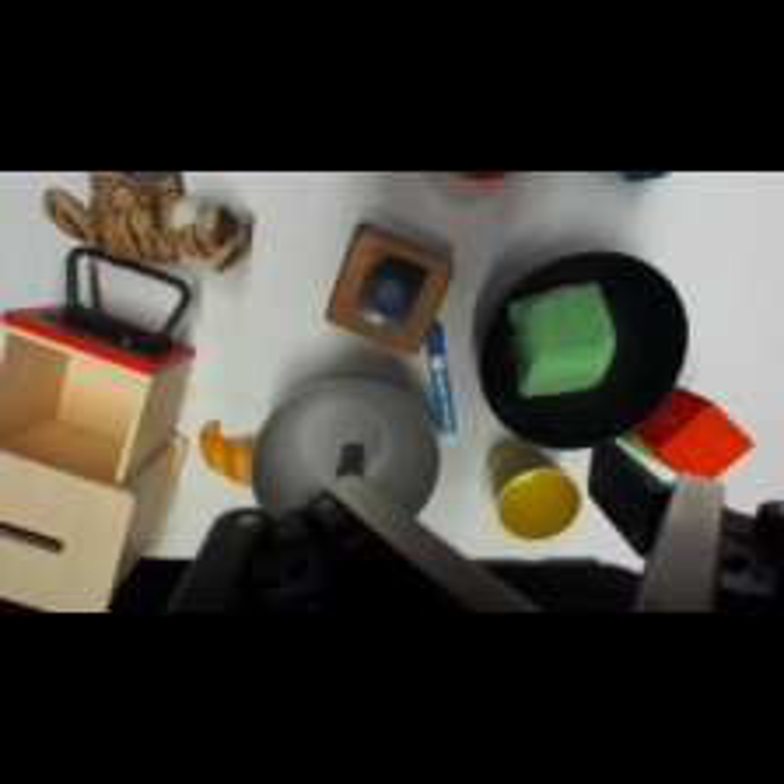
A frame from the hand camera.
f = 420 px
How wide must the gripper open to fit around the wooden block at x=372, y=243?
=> 8.4 centimeters
